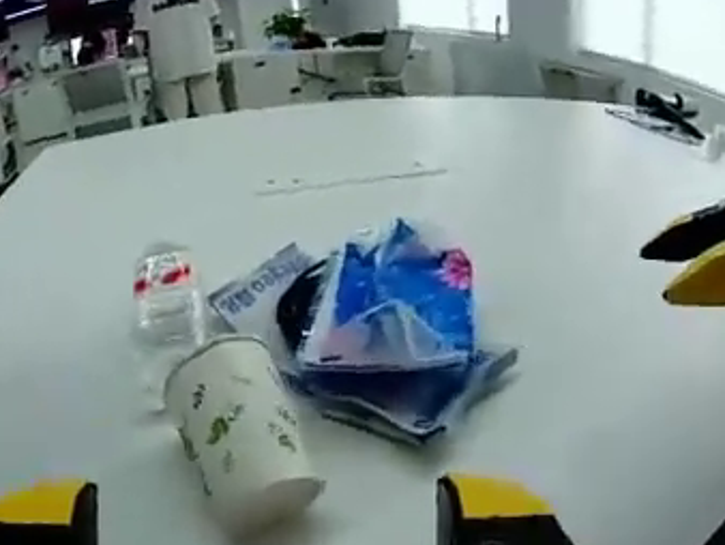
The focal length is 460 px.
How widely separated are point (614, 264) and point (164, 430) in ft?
1.518

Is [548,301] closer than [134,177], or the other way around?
[548,301]

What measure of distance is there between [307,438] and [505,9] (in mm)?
3799

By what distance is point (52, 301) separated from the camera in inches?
14.17

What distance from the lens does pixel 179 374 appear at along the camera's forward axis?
213 millimetres

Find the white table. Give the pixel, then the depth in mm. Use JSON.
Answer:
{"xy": [554, 161], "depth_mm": 756}

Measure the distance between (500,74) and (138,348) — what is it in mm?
1867

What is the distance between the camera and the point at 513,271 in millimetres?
429

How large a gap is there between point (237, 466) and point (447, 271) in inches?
8.58

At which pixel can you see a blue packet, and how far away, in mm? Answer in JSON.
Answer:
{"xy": [391, 312], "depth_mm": 248}

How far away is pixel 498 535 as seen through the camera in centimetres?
8.5

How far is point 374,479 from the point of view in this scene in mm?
234

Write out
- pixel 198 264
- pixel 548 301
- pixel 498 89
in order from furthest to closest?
1. pixel 498 89
2. pixel 198 264
3. pixel 548 301

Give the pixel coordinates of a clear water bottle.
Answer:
[168, 301]

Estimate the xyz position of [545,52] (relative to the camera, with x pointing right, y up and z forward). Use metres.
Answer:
(1.375, 1.529, 2.774)

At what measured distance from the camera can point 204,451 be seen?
7.38 inches

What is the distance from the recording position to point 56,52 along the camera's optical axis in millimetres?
2268

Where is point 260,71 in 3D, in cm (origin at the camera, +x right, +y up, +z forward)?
(-68.7, 147.0, 301.9)

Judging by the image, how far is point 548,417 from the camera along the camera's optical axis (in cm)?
27.5

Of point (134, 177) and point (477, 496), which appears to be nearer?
point (477, 496)

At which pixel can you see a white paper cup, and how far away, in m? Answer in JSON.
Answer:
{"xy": [239, 430], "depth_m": 0.188}
